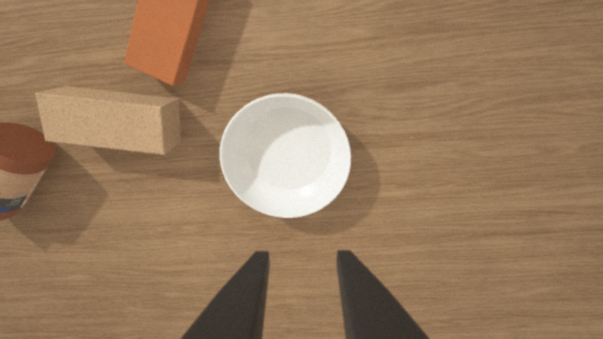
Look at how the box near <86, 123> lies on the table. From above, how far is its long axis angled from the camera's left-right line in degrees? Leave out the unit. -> 6
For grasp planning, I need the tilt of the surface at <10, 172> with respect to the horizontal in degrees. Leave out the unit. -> 35
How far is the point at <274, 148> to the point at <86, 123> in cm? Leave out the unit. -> 16.4
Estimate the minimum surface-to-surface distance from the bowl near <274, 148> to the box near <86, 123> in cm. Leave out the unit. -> 4.8
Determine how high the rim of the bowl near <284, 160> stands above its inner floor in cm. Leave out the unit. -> 2.8
